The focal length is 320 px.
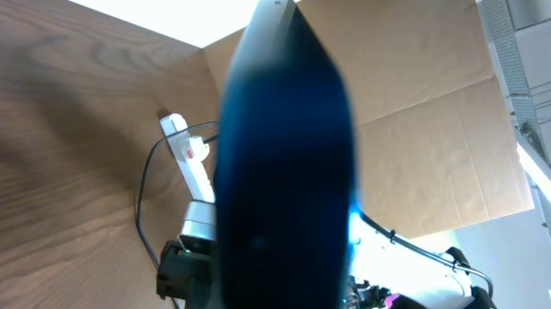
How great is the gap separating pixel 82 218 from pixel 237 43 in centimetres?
79.2

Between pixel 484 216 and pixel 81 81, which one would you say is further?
pixel 484 216

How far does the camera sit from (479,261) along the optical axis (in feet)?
11.685

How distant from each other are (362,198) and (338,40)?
1.599 feet

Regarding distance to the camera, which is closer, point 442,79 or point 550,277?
point 442,79

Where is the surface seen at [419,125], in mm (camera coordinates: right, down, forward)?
(425, -85, 947)

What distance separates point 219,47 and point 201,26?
165mm

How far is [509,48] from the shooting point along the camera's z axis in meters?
3.212

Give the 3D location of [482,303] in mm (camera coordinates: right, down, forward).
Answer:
(229, 165, 350)

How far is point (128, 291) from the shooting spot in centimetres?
6.8

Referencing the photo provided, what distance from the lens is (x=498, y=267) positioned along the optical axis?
3544 mm

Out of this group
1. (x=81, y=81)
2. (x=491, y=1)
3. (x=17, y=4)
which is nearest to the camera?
(x=17, y=4)

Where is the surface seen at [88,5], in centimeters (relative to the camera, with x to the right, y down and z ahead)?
(-31.8, -25.3, 53.2)

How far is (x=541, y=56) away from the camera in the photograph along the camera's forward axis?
10.017 ft

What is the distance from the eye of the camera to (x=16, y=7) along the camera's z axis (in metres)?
0.392

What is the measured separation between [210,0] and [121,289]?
2.548 feet

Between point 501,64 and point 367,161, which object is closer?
point 367,161

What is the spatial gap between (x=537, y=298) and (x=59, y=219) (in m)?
4.746

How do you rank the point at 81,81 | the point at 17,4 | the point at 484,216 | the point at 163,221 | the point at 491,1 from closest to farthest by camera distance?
the point at 17,4 → the point at 81,81 → the point at 163,221 → the point at 484,216 → the point at 491,1

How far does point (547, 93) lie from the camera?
122.16 inches

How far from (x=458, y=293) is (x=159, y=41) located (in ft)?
2.476

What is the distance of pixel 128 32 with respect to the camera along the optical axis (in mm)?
631

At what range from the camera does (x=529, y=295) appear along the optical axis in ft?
11.639
